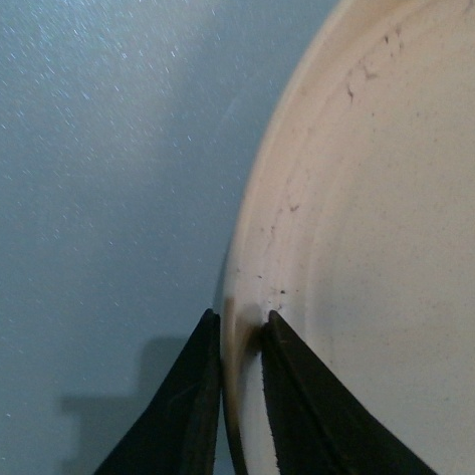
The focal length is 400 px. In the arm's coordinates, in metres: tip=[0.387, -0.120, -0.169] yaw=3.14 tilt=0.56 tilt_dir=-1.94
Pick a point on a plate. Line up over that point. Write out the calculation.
Plate: at (385, 245)
Going straight down, the gripper lands at: (238, 324)
Gap right in the picture: about 0.042 m
Gap up in the picture: about 0.021 m
Picture right, in the arm's axes = (cos(yaw), sin(yaw)) = (cos(3.14), sin(3.14)) = (-1.000, 0.002)
Picture up, in the arm's axes = (-sin(yaw), cos(yaw)) = (-0.002, -1.000)
Move = gap right * picture right + gap up * picture up = 0.042 * (-1.000, 0.002) + 0.021 * (-0.002, -1.000) = (-0.042, -0.021) m
Goal = tip + move = (0.387, -0.120) + (-0.042, -0.021) = (0.345, -0.141) m
Distance to move = sqrt((-0.042)^2 + (-0.021)^2) = 0.047 m
Lined up before the move (within 0.02 m)? 0.047 >= 0.02, so no
